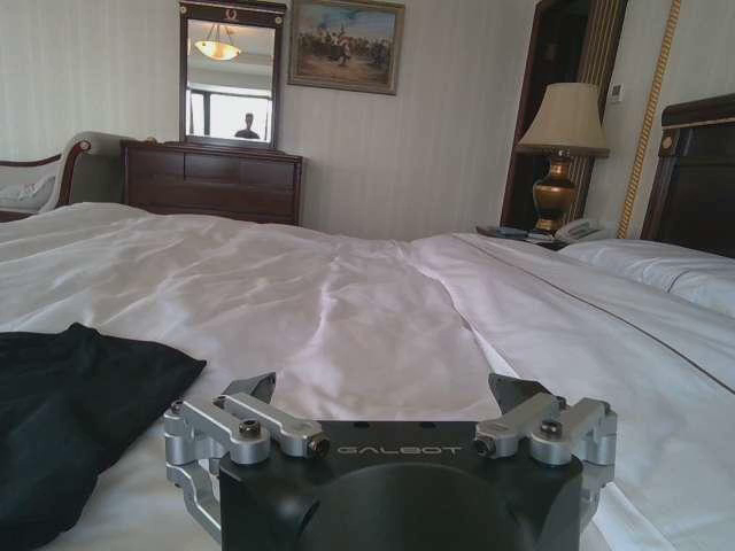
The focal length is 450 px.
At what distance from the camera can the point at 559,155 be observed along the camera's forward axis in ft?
7.295

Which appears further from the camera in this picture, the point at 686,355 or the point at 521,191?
the point at 521,191

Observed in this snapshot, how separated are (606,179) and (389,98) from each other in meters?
1.720

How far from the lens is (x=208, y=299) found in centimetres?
69.0

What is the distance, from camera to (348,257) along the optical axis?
1.206m

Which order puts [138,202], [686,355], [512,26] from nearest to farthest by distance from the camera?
[686,355] → [138,202] → [512,26]

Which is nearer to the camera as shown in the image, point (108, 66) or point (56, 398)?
point (56, 398)

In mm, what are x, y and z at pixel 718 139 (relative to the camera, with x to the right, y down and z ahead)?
(1211, -478, 1518)

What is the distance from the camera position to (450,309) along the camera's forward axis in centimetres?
75.4

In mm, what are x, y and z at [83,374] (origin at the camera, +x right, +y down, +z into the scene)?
(-285, 97, 456)

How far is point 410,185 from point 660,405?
316.9 cm

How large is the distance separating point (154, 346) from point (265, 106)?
306.1cm

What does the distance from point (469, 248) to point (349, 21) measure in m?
2.689

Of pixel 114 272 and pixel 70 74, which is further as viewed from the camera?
pixel 70 74

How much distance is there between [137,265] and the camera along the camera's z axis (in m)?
0.840

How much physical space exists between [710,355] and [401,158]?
3090 mm

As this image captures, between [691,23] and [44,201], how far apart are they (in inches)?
133.32

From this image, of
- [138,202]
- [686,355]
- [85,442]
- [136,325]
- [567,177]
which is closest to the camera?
[85,442]

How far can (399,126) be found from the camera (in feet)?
11.010

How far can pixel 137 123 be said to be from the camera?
3.242m

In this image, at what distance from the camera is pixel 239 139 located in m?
3.284

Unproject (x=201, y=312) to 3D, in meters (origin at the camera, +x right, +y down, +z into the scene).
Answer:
(-0.224, 0.046, 0.629)

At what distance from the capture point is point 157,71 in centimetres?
316.8
